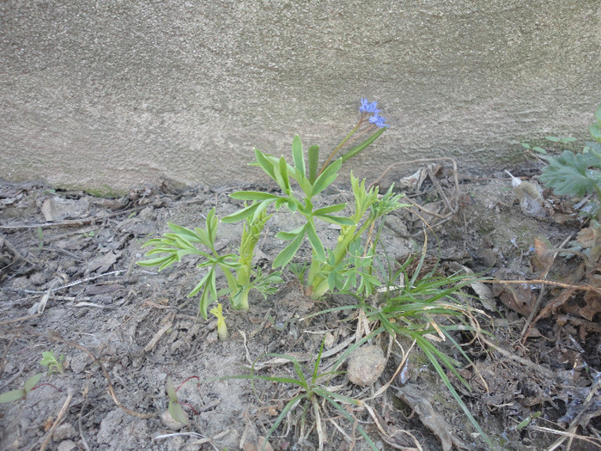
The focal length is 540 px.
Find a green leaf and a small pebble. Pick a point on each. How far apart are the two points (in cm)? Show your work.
Green leaf: pixel (252, 195), depth ≈ 26.8 cm
Small pebble: pixel (366, 365), depth ≈ 29.7 cm
Gap in the image plane ≈ 11.0 cm
Depth gap = 29.7 − 26.8 = 2.9 cm
Total distance = √(gap in the image plane² + depth gap²) = √(11.0² + 2.9²) = 11.4 cm
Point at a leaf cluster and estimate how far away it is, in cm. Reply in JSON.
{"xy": [330, 215], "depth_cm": 26.5}
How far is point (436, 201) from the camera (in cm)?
41.1
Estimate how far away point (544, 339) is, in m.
0.324
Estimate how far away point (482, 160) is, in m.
0.427
